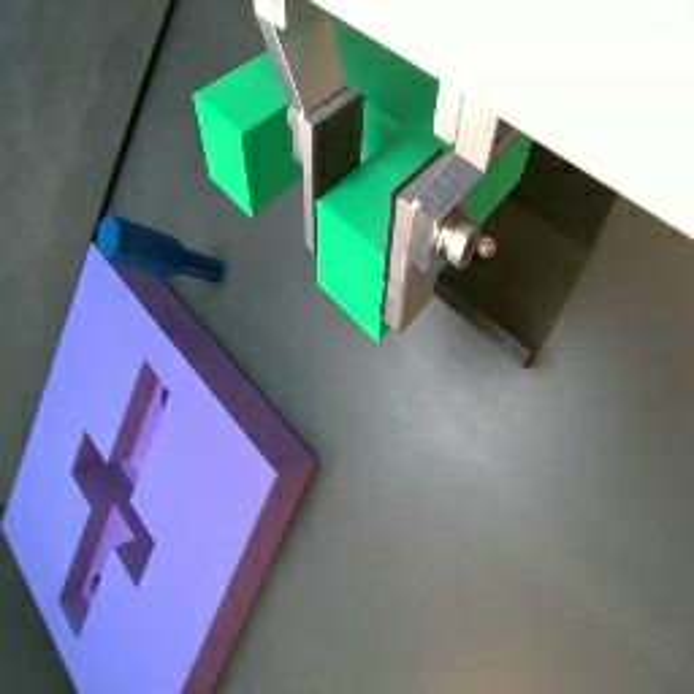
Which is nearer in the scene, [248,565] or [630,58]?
[630,58]

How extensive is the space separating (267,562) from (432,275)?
0.23m

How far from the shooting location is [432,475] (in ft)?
0.88

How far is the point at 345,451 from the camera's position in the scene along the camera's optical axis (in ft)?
0.98

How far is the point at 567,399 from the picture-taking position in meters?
0.24

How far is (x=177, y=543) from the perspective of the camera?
11.62 inches

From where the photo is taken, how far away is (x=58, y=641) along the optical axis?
351mm

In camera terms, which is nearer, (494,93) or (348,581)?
(494,93)

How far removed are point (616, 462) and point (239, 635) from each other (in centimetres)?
28.0

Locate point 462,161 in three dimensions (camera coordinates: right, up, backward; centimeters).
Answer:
(3.5, 4.0, -12.1)

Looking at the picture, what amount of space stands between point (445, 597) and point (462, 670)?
33 millimetres

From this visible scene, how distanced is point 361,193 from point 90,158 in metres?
0.37

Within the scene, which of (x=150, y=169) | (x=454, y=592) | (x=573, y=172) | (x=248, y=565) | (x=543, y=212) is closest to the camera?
(x=573, y=172)

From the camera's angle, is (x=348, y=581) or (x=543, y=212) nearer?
(x=543, y=212)

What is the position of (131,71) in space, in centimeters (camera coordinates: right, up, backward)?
(-19.5, 19.6, -39.5)

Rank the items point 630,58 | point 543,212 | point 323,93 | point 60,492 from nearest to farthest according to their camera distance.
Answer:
1. point 630,58
2. point 323,93
3. point 543,212
4. point 60,492

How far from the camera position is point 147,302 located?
0.33 metres

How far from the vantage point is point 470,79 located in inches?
2.93

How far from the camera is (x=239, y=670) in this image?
0.33m

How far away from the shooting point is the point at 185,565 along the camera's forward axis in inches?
11.44

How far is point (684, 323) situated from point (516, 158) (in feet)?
0.39

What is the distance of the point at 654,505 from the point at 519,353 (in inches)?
3.80

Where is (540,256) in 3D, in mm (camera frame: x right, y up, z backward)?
(115, 40, -240)
